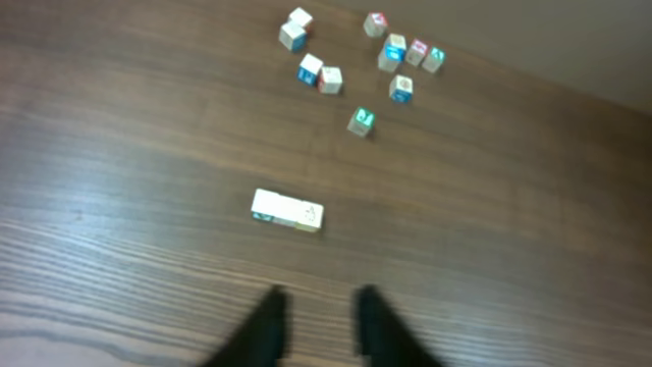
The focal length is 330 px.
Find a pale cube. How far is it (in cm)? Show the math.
Location: (292, 35)
Edges: (282, 25), (302, 46)
Size in pixels = √((302 - 282)² + (46 - 25)²) = 29 px
Real size ≈ 4.6 cm
Distance from the camera = focal length · real size / size in pixels = 330 · 4.6 / 29 = 52.3 cm
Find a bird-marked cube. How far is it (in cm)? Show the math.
Location: (311, 65)
Edges: (303, 82), (315, 57)
Size in pixels = √((315 - 303)² + (82 - 57)²) = 28 px
Real size ≈ 4.3 cm
Distance from the camera = focal length · real size / size in pixels = 330 · 4.3 / 28 = 50.7 cm
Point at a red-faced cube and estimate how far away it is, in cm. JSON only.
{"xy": [418, 51], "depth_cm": 61.3}
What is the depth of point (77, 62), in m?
0.45
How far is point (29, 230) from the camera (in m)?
0.36
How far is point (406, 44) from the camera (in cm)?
65.5
